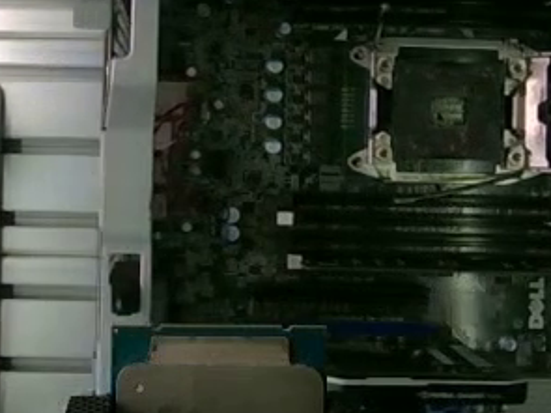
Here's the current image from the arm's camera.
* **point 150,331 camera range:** 157 mm
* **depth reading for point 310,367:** 158 mm
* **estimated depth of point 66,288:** 401 mm
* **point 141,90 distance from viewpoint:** 243 mm
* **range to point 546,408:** 415 mm
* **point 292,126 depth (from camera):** 388 mm
